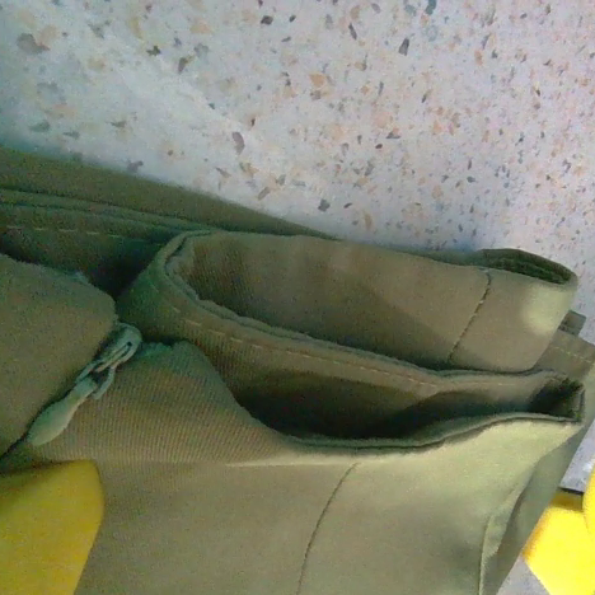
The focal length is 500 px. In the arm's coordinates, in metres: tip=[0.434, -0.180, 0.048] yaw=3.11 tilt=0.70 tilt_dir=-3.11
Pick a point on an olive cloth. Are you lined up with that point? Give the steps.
Olive cloth: pixel (341, 425)
Where the gripper would land, going straight down: (323, 472)
Gap right in the image ≈ 0.012 m
Gap up in the image ≈ -0.001 m
Image right, in the arm's axes = (cos(yaw), sin(yaw)) = (cos(3.11), sin(3.11)) = (-1.000, 0.032)
Image up, in the arm's axes = (-sin(yaw), cos(yaw)) = (-0.032, -1.000)
Move = gap right × image right + gap up × image up = 0.012 × (-1.000, 0.032) + (-0.001) × (-0.032, -1.000) = (-0.012, 0.001) m
Target = tip + move = (0.434, -0.180) + (-0.012, 0.001) = (0.422, -0.179) m
Distance to move = √((-0.012)² + 0.001²) = 0.012 m
Lined up (within 0.02 m)? 0.012 < 0.02, so yes
